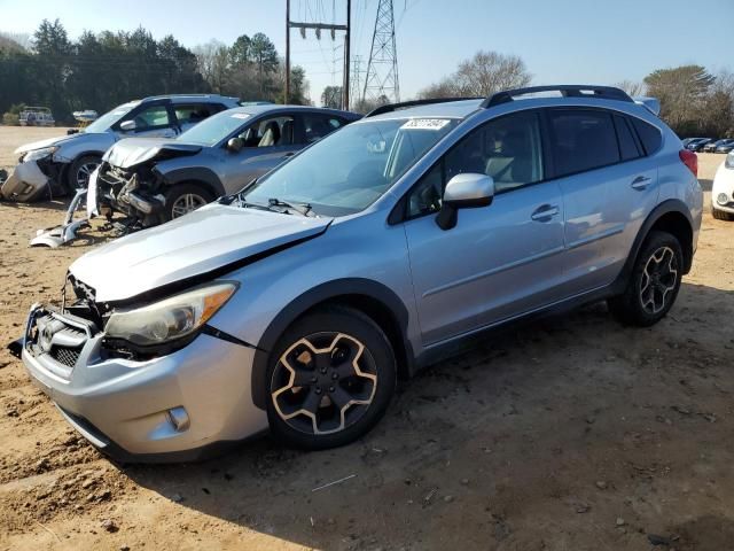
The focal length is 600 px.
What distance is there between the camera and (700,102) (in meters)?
65.2

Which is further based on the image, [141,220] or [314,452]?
[141,220]

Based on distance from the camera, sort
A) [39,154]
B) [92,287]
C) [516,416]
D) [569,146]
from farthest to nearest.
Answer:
[39,154], [569,146], [516,416], [92,287]

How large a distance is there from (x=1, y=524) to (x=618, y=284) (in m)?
3.95

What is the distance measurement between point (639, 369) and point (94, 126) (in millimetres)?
11271

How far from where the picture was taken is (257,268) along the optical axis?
9.08 feet

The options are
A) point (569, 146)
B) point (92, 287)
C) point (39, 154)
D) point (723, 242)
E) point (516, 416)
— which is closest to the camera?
point (92, 287)

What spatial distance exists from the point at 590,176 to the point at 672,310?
1.82m

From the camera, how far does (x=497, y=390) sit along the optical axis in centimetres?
370

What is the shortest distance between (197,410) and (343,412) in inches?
29.9

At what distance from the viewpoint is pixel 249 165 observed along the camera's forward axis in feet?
26.1

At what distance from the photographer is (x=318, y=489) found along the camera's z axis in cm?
276

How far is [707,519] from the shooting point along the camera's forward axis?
2518 millimetres

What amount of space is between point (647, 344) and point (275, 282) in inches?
118

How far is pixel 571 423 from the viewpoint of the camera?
10.9 feet

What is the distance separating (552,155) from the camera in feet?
12.8

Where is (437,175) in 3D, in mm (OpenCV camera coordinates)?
(396, -563, 3367)

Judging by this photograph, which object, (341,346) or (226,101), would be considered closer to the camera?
(341,346)

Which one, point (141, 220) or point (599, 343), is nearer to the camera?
point (599, 343)

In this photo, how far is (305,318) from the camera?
285cm

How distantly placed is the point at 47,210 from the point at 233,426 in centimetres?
948

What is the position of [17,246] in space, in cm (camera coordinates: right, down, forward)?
(-453, -38, 778)

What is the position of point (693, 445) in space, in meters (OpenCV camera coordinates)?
(1.68, 0.87, 3.08)
